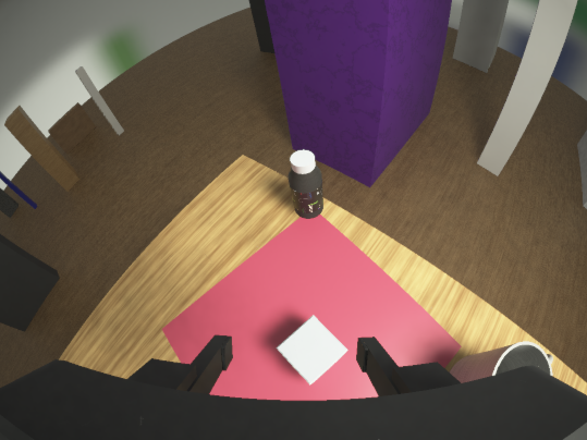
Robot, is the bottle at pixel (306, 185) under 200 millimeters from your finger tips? no
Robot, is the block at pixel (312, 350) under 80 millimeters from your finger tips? no
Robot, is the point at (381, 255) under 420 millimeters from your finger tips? yes
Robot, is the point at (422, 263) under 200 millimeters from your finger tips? no
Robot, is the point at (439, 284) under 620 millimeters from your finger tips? yes
